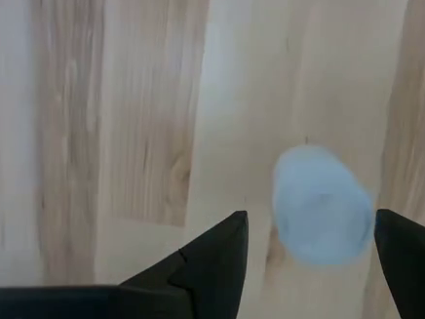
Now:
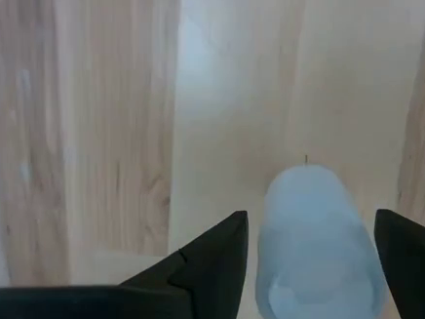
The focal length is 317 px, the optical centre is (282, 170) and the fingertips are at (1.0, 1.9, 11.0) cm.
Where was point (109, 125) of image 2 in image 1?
[142, 110]
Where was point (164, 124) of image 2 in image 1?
[188, 112]
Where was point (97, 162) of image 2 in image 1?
[129, 141]
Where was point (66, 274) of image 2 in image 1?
[93, 243]
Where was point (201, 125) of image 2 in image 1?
[219, 113]
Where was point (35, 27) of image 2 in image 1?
[87, 23]
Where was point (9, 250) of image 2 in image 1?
[42, 222]
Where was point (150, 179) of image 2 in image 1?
[173, 156]
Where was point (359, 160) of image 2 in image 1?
[349, 141]
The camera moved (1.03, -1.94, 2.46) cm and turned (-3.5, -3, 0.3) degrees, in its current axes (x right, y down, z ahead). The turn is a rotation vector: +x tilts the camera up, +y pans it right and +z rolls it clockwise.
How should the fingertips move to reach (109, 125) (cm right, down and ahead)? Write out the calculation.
Same point in image 1: (142, 110)
Lens distortion: small
Without the rotation = (142, 110) rotated by (3.5, 3, -0.3) degrees = (159, 92)
Parallax in x = 159 - 109 = 50 px
Pixels from centre = 159 - 282 = -123 px
Depth = (focal length * move right - pixels from centre * move ahead) / parallax = (317 * 1.03 - (-123) * 2.46) / 50 = (326.51 - (-302.58)) / 50 = 629.09 / 50 = 12.6 cm
Right of the camera = (x - centre x) * depth / focal length = (109 - 282) * 12.6 / 317 = -6.9 cm
Down from the camera = (y - centre y) * depth / focal length = (125 - 170) * 12.6 / 317 = -1.8 cm
From the fingertips = (right, down, depth) - fingertips = (-6.9, -1.8, 12.6) - (1.0, 1.9, 11.0) = (-7.9, -3.7, 1.6) cm
Between the fingers? no
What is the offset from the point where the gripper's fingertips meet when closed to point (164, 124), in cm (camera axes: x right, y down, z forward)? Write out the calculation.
Same point in image 1: (188, 112)
Lens distortion: small
Without the rotation = (188, 112) rotated by (3.5, 3, -0.3) degrees = (204, 93)
Parallax in x = 204 - 164 = 40 px
Pixels from centre = 204 - 282 = -78 px
Depth = (focal length * move right - pixels from centre * move ahead) / parallax = (317 * 1.03 - (-78) * 2.46) / 40 = (326.51 - (-191.88)) / 40 = 518.39 / 40 = 13.0 cm
Right of the camera = (x - centre x) * depth / focal length = (164 - 282) * 13.0 / 317 = -4.8 cm
Down from the camera = (y - centre y) * depth / focal length = (124 - 170) * 13.0 / 317 = -1.9 cm
From the fingertips = (right, down, depth) - fingertips = (-4.8, -1.9, 13.0) - (1.0, 1.9, 11.0) = (-5.8, -3.8, 2.0) cm
Between the fingers? no
